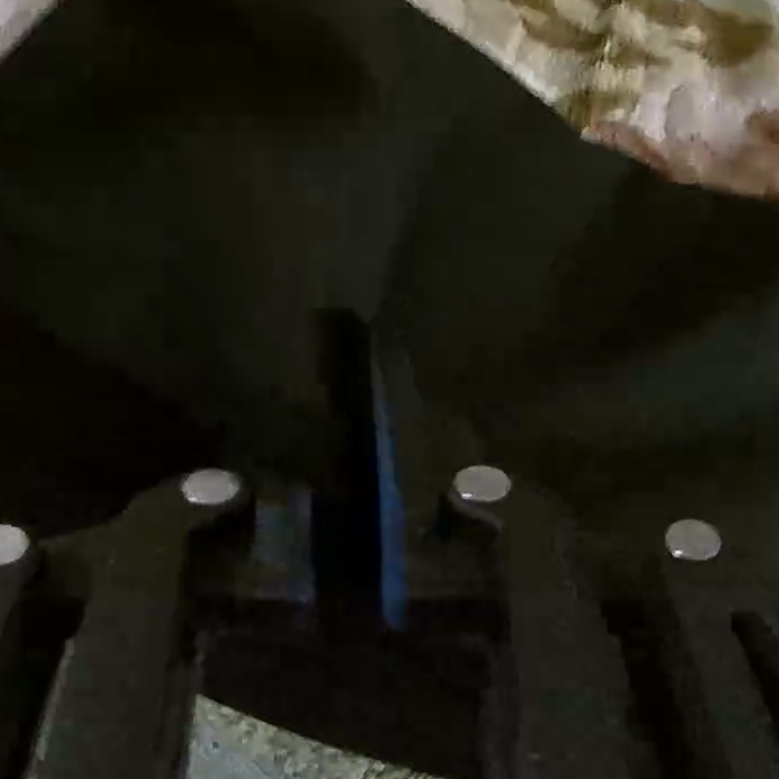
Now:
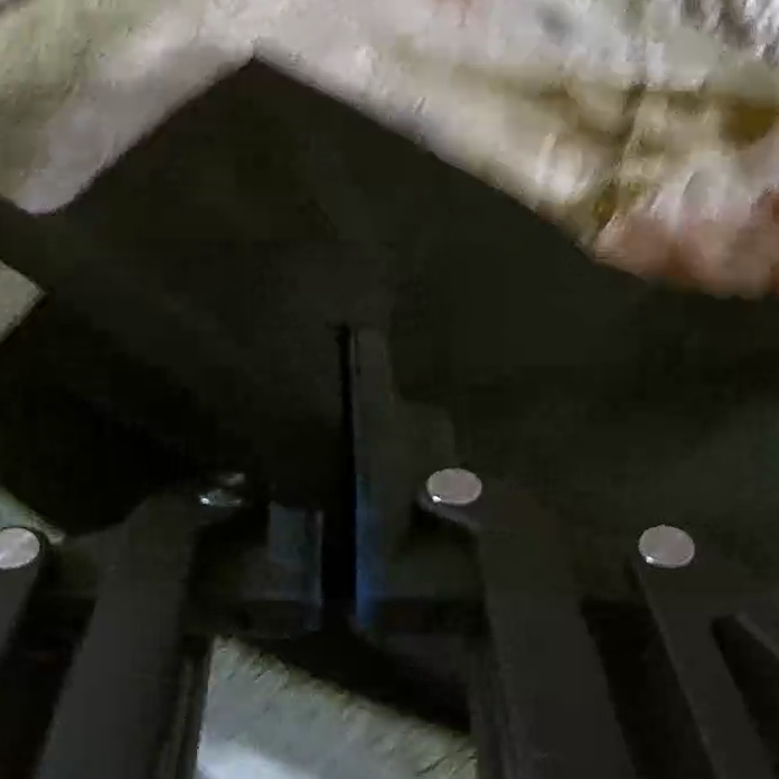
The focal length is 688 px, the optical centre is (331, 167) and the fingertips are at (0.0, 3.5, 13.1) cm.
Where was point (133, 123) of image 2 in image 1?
out of view
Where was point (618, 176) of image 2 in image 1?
[594, 80]
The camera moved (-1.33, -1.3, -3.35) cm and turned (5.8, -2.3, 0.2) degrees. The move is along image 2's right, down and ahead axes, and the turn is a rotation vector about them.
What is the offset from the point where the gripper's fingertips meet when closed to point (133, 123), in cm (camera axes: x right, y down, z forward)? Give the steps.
In image 1: out of view, so can't triangulate
Estimated depth ≈ 19.3 cm
Right of the camera ≈ -5.7 cm
Down from the camera ≈ -1.3 cm
Offset = (right, down, depth) - fingertips = (-5.7, -1.3, 19.3) - (0.0, 3.5, 13.1) = (-5.7, -4.8, 6.2) cm
Between the fingers? no
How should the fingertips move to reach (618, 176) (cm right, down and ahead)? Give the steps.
In image 1: (594, 80)
Lens distortion: too large to triangulate
Estimated depth ≈ 28.8 cm
Right of the camera ≈ 12.8 cm
Down from the camera ≈ 0.4 cm
Offset = (right, down, depth) - fingertips = (12.8, 0.4, 28.8) - (0.0, 3.5, 13.1) = (12.8, -3.1, 15.7) cm
Between the fingers? no
